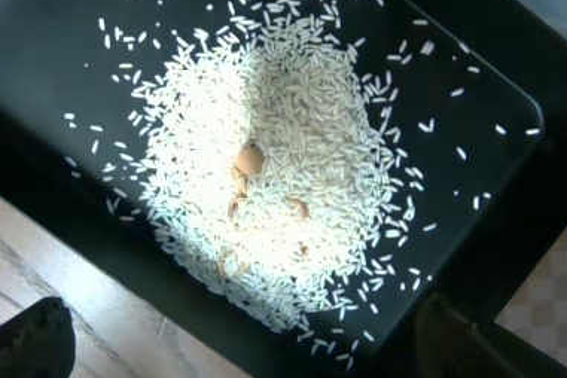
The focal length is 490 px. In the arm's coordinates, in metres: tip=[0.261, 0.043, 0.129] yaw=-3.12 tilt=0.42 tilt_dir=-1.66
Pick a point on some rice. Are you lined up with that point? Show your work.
Rice: pixel (268, 182)
Where the gripper would land: (226, 211)
Error right in the image ≈ 0.020 m
Error up in the image ≈ 0.015 m
Image right, in the arm's axes = (cos(yaw), sin(yaw)) = (cos(-3.12), sin(-3.12)) = (-1.000, -0.022)
Image up, in the arm's axes = (-sin(yaw), cos(yaw)) = (0.022, -1.000)
Move = error right * image right + error up * image up = 0.020 * (-1.000, -0.022) + 0.015 * (0.022, -1.000) = (-0.020, -0.015) m
New position = tip + move = (0.261, 0.043) + (-0.020, -0.015) = (0.241, 0.028) m
Distance to move = sqrt((-0.020)^2 + (-0.015)^2) = 0.025 m
Lined up (within 0.02 m)? 0.025 >= 0.02, so no
